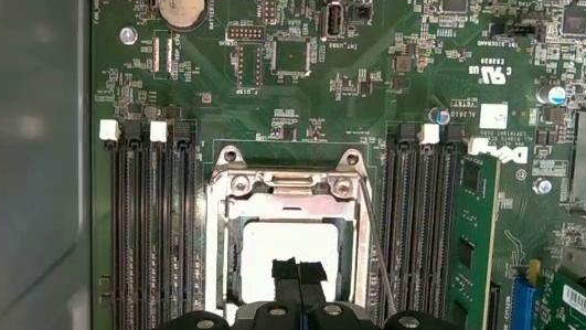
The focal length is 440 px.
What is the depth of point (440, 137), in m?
0.194
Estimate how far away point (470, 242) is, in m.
0.189
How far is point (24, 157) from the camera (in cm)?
14.5
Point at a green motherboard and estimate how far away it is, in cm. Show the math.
Location: (285, 54)
Opposite edges: (94, 144), (576, 144)
Size in the image = 576 - 94 = 482 px
Real size ~ 22.8 cm
Depth = focal length * real size / size in the image = 440 * 22.8 / 482 = 20.8 cm
